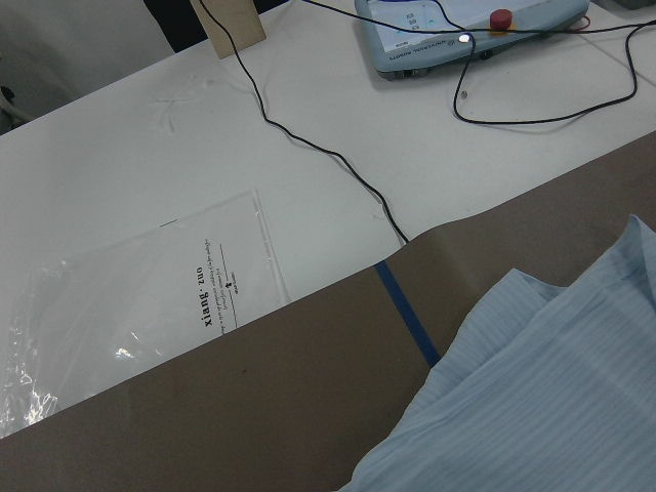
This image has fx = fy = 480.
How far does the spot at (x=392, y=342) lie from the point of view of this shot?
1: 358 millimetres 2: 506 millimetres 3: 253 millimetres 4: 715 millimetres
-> 1
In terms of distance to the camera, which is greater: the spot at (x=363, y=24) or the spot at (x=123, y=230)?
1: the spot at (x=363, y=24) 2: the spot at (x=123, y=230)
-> 1
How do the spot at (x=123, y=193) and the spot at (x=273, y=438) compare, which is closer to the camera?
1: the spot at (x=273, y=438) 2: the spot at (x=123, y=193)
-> 1
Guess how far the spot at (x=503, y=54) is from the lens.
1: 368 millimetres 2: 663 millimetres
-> 2
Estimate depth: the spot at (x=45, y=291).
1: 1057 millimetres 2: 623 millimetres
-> 2
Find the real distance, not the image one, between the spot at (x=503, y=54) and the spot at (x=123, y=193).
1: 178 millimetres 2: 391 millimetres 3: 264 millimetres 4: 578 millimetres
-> 4
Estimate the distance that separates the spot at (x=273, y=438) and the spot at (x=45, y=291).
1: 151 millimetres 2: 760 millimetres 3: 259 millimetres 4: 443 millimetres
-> 4
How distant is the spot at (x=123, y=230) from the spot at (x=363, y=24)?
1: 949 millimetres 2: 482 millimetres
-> 2
